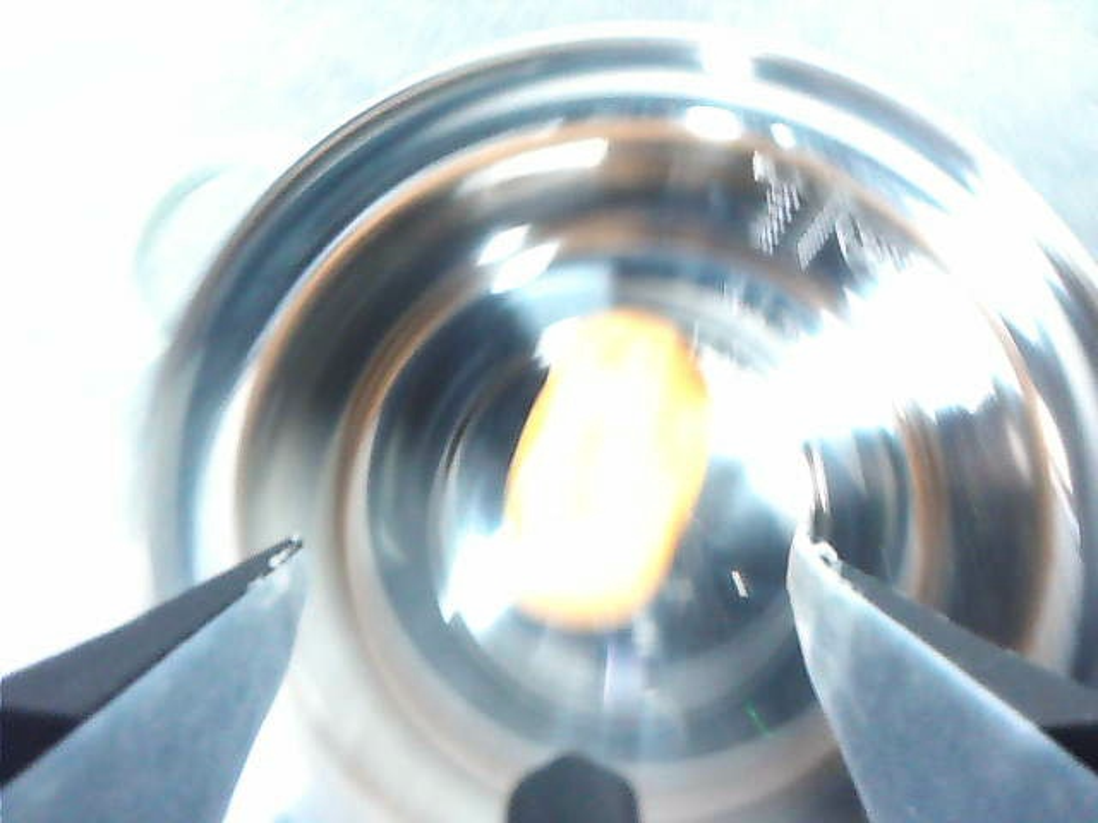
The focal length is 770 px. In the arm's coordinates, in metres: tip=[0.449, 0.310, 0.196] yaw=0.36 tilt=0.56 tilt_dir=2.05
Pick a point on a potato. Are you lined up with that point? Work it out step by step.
Potato: at (604, 472)
Where the gripper would land: (583, 557)
Error right in the image ≈ 0.007 m
Error up in the image ≈ 0.026 m
Image right, in the arm's axes = (cos(yaw), sin(yaw)) = (cos(0.36), sin(0.36)) = (0.936, 0.352)
Image up, in the arm's axes = (-sin(yaw), cos(yaw)) = (-0.352, 0.936)
Move = error right · image right + error up · image up = 0.007 · (0.936, 0.352) + 0.026 · (-0.352, 0.936) = (-0.003, 0.027) m
Goal = tip + move = (0.449, 0.310) + (-0.003, 0.027) = (0.446, 0.337) m
Length of the move = √((-0.003)² + 0.027²) = 0.027 m
Lined up (within 0.02 m)? 0.027 ≥ 0.02, so no
